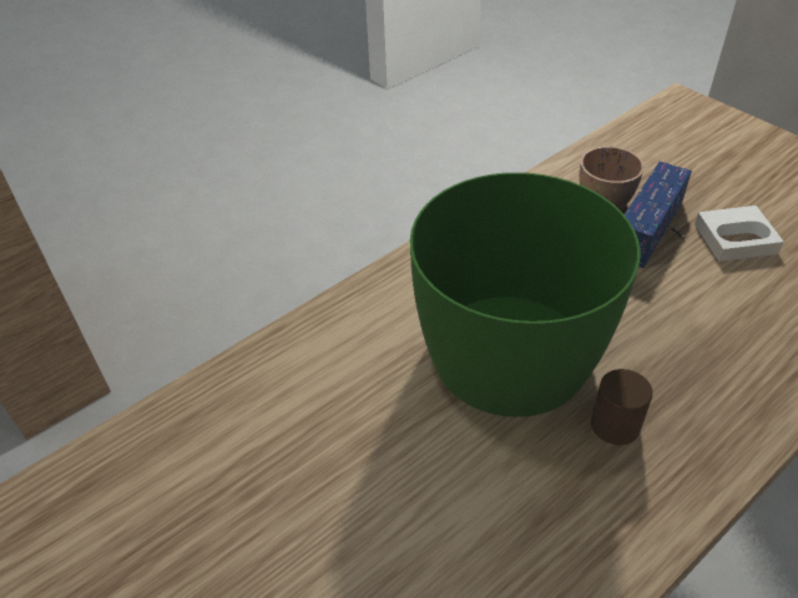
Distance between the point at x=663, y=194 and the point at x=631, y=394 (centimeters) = 36.5
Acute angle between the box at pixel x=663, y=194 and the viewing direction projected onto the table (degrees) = 34
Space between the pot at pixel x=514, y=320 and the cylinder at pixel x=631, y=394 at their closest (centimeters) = 1.5
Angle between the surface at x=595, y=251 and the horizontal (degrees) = 85
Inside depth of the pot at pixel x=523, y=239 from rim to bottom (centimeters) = 17.9
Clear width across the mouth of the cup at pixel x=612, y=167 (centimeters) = 8.2
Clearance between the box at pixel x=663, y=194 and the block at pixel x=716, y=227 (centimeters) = 3.0
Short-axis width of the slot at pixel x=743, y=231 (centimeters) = 3.8
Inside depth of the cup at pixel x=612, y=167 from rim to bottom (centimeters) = 6.7
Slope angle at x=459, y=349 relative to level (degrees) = 85
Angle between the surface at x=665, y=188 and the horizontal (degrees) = 0
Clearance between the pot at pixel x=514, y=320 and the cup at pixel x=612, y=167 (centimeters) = 17.8
